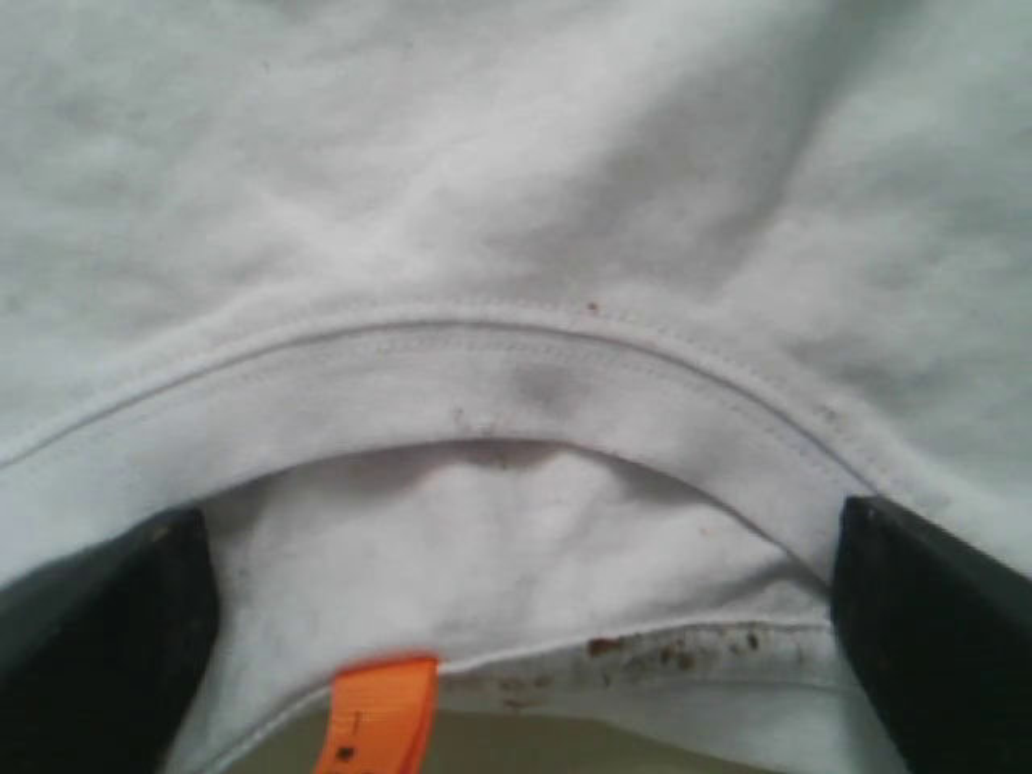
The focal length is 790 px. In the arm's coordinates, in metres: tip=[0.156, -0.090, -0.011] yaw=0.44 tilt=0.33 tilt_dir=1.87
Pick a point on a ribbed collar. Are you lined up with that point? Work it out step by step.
Ribbed collar: at (486, 379)
Spot straight below the gripper: (524, 562)
Offset right in the picture ~ -0.006 m
Offset up in the picture ~ 0.027 m
Picture right, in the arm's axes = (cos(yaw), sin(yaw)) = (cos(0.44), sin(0.44)) = (0.905, 0.426)
Picture up, in the arm's axes = (-sin(yaw), cos(yaw)) = (-0.426, 0.905)
Move = offset right * picture right + offset up * picture up = -0.006 * (0.905, 0.426) + 0.027 * (-0.426, 0.905) = (-0.017, 0.022) m
Goal = tip + move = (0.156, -0.090) + (-0.017, 0.022) = (0.139, -0.068) m
Distance to move = sqrt((-0.017)**2 + 0.022**2) = 0.028 m
Lined up (within 0.02 m)? 0.028 >= 0.02, so no
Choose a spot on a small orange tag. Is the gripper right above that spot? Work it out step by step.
Small orange tag: at (384, 713)
Spot straight below the gripper: (524, 562)
Offset right in the picture ~ -0.019 m
Offset up in the picture ~ -0.015 m
Picture right, in the arm's axes = (cos(yaw), sin(yaw)) = (cos(0.44), sin(0.44)) = (0.905, 0.426)
Picture up, in the arm's axes = (-sin(yaw), cos(yaw)) = (-0.426, 0.905)
Move = offset right * picture right + offset up * picture up = -0.019 * (0.905, 0.426) + (-0.015) * (-0.426, 0.905) = (-0.011, -0.022) m
Goal = tip + move = (0.156, -0.090) + (-0.011, -0.022) = (0.145, -0.112) m
Distance to move = sqrt((-0.011)**2 + (-0.022)**2) = 0.025 m
Lined up (within 0.02 m)? 0.025 >= 0.02, so no
